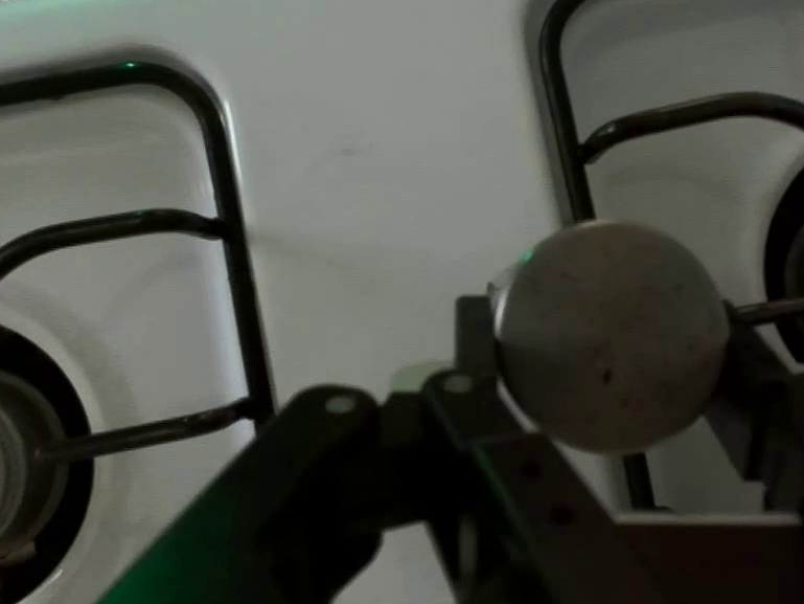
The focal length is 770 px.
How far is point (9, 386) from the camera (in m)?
0.263
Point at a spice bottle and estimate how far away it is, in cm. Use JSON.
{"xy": [625, 331], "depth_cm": 14.0}
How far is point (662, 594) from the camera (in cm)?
7.4
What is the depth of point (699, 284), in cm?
14.1
